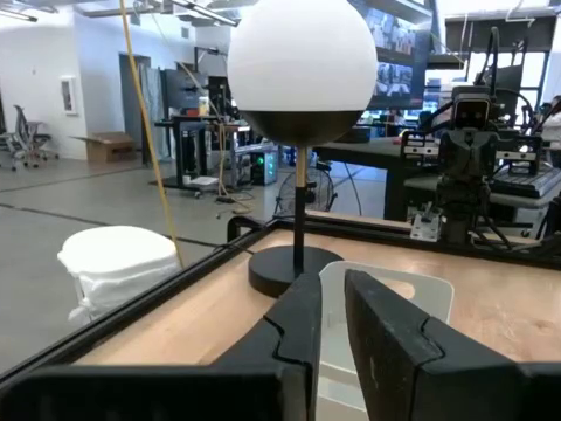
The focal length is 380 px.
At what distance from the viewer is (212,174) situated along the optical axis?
5.176m

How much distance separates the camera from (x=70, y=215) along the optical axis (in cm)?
368.7

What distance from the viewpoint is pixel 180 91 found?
5121 millimetres

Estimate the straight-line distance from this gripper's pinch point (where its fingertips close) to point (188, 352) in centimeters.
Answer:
34.4

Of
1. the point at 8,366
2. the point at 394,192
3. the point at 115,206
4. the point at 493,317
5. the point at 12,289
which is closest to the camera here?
the point at 493,317

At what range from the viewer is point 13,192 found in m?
4.505

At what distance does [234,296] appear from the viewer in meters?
0.531

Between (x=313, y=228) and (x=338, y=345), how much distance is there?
40.7cm

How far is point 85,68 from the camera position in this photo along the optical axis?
5.788 meters

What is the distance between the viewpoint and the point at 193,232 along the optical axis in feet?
10.881

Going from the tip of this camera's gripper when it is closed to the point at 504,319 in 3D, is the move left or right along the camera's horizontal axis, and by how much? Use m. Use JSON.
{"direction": "right", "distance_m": 0.277}

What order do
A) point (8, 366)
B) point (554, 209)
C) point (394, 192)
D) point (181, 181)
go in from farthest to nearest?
1. point (181, 181)
2. point (8, 366)
3. point (394, 192)
4. point (554, 209)

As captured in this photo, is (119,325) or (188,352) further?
(119,325)

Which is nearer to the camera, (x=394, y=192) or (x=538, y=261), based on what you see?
(x=538, y=261)

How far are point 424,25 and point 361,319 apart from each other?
178.5 centimetres

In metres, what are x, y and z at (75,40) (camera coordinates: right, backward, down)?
(-3.006, -5.652, -2.497)

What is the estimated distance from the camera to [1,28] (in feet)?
18.450

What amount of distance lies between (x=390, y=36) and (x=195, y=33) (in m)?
4.864

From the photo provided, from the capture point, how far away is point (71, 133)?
5.979 m

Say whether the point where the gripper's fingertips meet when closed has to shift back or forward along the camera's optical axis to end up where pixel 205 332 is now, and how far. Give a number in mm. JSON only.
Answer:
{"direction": "forward", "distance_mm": 335}

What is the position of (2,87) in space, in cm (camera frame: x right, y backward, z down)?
(-418.4, -583.6, -186.1)

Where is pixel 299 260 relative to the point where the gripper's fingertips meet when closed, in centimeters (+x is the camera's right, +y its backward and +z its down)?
(1.6, -46.3, 5.5)

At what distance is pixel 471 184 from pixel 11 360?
1926mm

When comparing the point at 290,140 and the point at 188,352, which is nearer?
the point at 188,352

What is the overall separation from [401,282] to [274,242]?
14.45 inches

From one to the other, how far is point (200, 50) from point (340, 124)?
5305 millimetres

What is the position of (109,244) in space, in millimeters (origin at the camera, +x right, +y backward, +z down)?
(-604, -1355, 122)
